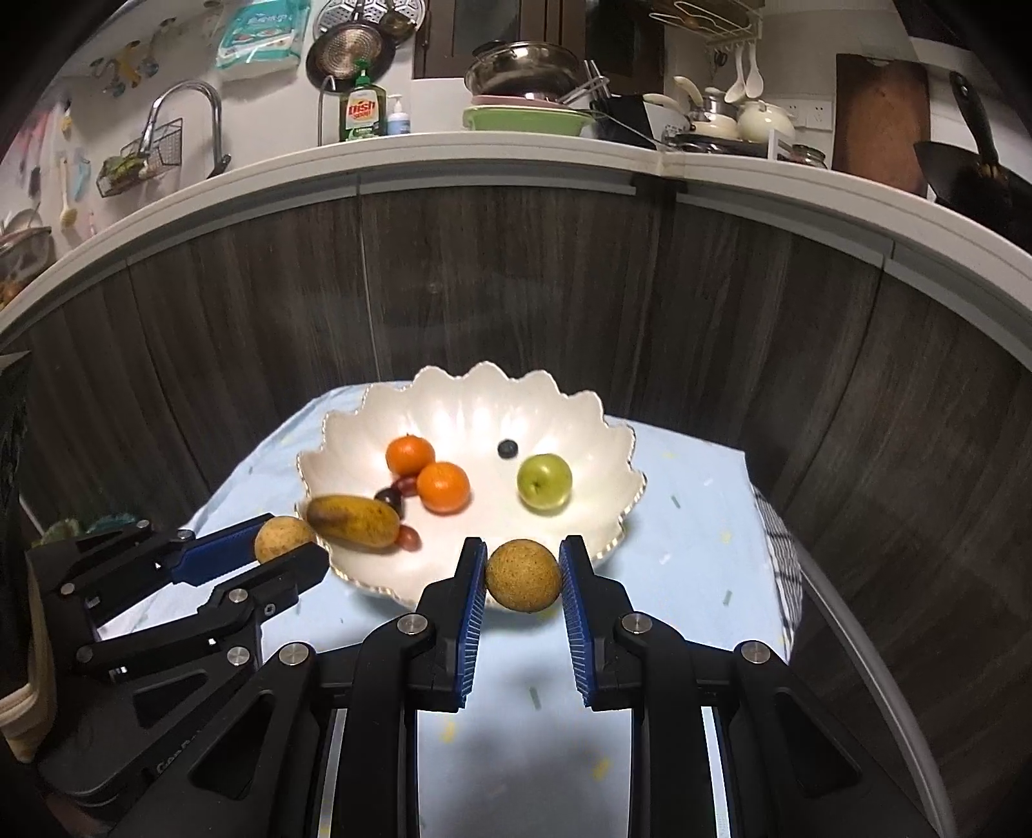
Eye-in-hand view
Input: closest to cam between the blueberry and the brown pear?
Output: The brown pear.
Input: Not the pixel distance, the real one: how far is the kitchen counter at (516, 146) from the brown pear at (352, 521) in centimetres?
Output: About 47.3 cm.
Input: Confirm or deny: the green apple is wider than 3 cm.
Output: Yep.
Input: So how far away from us is the bowl in this picture in centimetres?
Output: About 37.3 cm.
